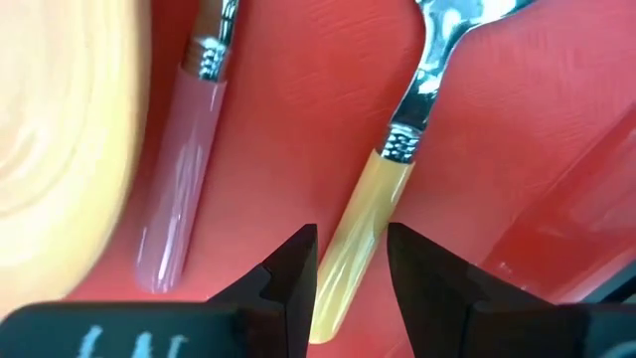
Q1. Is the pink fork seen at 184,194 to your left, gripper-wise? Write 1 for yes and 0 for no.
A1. 1

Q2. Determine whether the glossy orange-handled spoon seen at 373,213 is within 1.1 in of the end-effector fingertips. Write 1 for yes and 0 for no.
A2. 1

